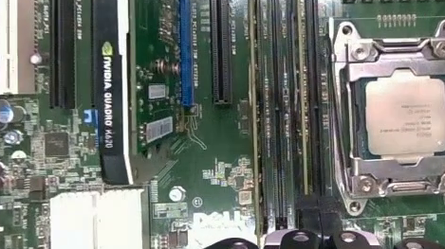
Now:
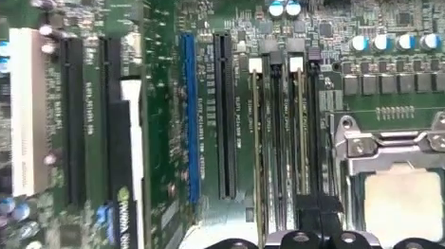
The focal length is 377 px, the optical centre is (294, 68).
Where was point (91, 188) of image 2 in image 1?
[79, 96]
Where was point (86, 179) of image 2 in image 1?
[74, 85]
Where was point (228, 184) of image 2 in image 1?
[222, 88]
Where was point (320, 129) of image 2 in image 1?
[318, 36]
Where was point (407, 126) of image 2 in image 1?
[409, 34]
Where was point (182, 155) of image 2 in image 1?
[173, 48]
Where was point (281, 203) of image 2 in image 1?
[278, 111]
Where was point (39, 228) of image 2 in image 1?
[24, 136]
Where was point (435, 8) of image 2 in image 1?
out of view
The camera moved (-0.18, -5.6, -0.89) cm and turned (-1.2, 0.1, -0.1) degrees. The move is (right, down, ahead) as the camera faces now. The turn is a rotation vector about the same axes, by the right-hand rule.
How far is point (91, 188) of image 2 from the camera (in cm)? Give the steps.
In image 1: (79, 96)
Lens distortion: small
Corrected for the turn = (79, 96) rotated by (1.2, -0.1, 0.1) degrees = (78, 88)
Shift in y = 88 - 188 = -100 px
Pixels from centre = 88 - 68 = 20 px
Depth = (focal length * move down - pixels from centre * move ahead) / shift = (377 * (-5.6) - 20 * (-0.89)) / (-100) = (-2111.2 - (-17.8)) / (-100) = -2093.4 / (-100) = 20.9 cm
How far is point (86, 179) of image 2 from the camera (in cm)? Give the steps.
In image 1: (74, 85)
Lens distortion: small
Corrected for the turn = (74, 85) rotated by (1.2, -0.1, 0.1) degrees = (73, 77)
Shift in y = 77 - 179 = -102 px
Pixels from centre = 77 - 68 = 9 px
Depth = (focal length * move down - pixels from centre * move ahead) / shift = (377 * (-5.6) - 9 * (-0.89)) / (-102) = (-2111.2 - (-8.01)) / (-102) = -2103.19 / (-102) = 20.6 cm
